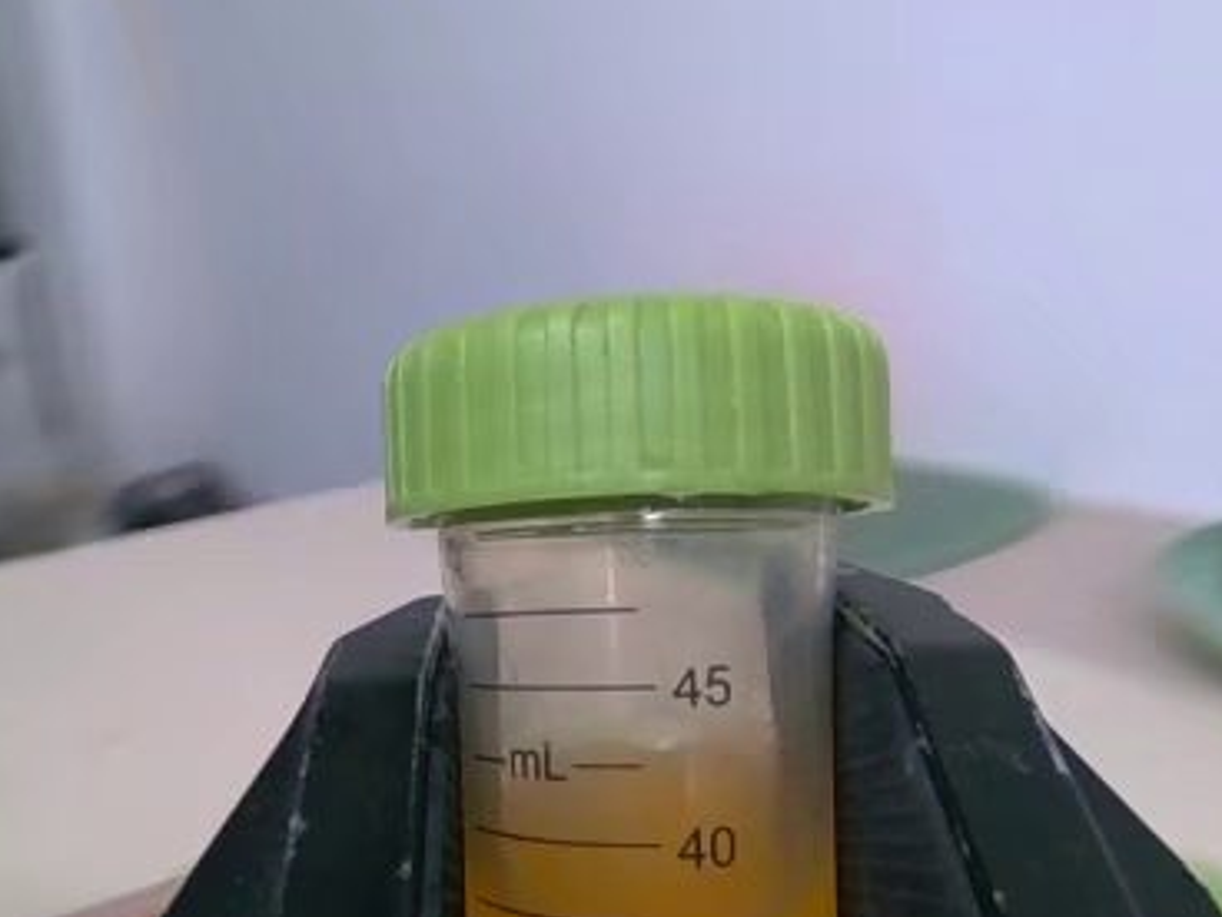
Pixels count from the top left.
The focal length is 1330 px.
### How much is the width of the green cap? Answer in cm.
1.3 centimeters

### How long do you think the green cap is?
A: 1.6 centimeters
B: 7.1 centimeters
C: 3.4 centimeters
C: 3.4 centimeters

